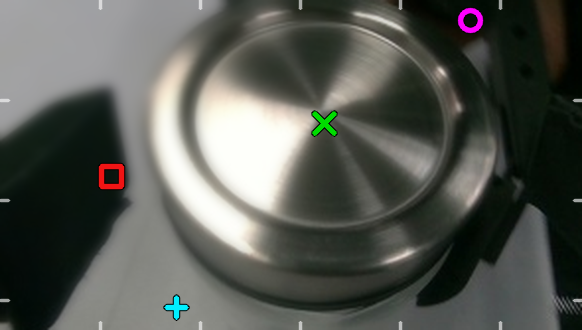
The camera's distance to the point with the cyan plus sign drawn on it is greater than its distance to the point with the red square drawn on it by eleven centimetres.
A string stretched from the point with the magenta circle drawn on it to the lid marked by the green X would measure seven centimetres.
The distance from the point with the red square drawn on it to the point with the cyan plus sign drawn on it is thirteen centimetres.
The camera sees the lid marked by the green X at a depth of ten centimetres.
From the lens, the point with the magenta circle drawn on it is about thirteen centimetres away.
